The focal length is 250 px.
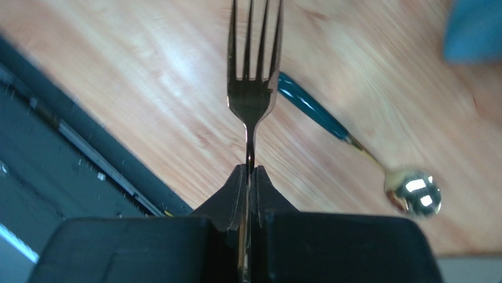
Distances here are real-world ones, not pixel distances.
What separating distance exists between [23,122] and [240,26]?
0.227m

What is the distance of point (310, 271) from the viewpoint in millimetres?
30

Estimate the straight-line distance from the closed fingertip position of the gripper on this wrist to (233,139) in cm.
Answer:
8.9

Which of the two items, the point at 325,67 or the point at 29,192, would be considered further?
the point at 29,192

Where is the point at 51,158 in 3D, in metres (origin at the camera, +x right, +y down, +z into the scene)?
(-0.194, 0.018, 0.248)

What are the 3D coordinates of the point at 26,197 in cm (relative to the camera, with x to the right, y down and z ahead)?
(-22.3, 5.8, 25.4)

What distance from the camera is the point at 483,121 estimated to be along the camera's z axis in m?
0.218

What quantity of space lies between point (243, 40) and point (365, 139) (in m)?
0.140

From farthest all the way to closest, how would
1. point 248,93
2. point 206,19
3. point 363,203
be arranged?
point 363,203
point 206,19
point 248,93

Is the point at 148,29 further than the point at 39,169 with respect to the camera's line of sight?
No

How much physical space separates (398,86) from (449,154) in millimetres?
79

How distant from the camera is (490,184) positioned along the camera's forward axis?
0.747 ft

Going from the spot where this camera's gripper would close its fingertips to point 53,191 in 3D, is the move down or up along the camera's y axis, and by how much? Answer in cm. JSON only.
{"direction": "down", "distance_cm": 3.5}

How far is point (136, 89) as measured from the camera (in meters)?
0.232

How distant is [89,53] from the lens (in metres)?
0.228

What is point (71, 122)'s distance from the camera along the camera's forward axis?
0.259 m

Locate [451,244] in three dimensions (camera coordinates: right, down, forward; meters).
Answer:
(0.195, 0.100, 0.241)

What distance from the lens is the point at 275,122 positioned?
229 mm

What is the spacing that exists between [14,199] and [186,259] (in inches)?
12.72

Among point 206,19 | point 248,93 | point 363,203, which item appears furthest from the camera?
point 363,203

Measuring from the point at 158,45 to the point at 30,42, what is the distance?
12.0cm

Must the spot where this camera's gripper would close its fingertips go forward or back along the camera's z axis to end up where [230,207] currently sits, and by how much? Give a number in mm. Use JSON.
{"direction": "back", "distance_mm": 65}

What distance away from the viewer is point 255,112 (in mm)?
122

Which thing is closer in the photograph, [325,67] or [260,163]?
[325,67]

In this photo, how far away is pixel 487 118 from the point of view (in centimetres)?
21.7

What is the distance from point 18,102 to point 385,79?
0.340 m

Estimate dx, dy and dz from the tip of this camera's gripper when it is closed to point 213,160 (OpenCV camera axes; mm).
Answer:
(-32, 2, 91)
